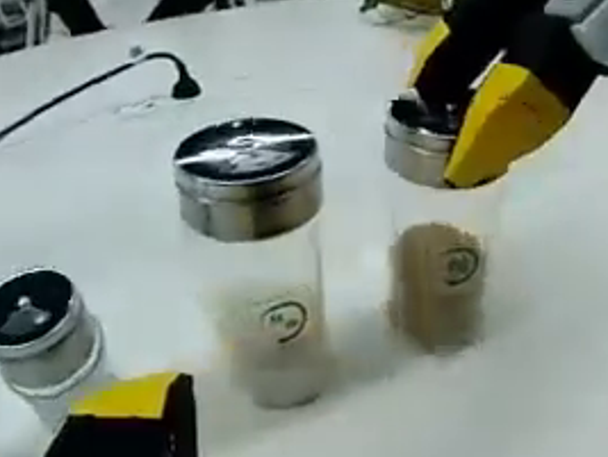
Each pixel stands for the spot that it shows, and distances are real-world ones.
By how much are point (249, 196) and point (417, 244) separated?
8.4cm

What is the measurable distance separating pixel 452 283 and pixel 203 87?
1.576 feet

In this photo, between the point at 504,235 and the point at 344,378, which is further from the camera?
the point at 504,235

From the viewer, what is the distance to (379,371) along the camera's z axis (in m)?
0.233

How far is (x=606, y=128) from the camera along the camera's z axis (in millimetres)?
462

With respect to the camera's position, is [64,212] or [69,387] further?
[64,212]

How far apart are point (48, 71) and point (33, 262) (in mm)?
571

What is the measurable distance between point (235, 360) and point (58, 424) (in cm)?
8.6

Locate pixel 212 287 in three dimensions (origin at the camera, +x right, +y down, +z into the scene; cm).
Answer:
(-3.6, 2.3, 18.3)

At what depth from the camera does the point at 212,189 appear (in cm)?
15.3

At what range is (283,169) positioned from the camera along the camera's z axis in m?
0.155

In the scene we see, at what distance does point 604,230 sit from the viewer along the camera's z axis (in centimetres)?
30.9

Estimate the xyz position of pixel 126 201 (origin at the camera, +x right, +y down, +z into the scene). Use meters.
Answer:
(-0.148, -0.019, 0.377)

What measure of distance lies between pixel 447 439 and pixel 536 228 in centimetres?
19.0

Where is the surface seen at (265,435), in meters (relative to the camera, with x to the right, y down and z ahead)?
(-0.022, 0.095, 0.206)

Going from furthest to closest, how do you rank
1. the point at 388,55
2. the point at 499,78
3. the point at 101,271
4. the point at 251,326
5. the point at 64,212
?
the point at 388,55 → the point at 64,212 → the point at 101,271 → the point at 251,326 → the point at 499,78

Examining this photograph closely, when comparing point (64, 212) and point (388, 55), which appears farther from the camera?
point (388, 55)

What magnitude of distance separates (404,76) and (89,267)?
0.480 m

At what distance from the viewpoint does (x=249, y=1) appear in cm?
256.1

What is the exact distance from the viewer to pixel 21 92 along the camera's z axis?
647 millimetres

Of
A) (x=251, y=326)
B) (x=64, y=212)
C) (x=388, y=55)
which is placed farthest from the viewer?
(x=388, y=55)

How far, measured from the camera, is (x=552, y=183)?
1.215 ft

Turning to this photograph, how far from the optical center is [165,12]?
3.519 ft
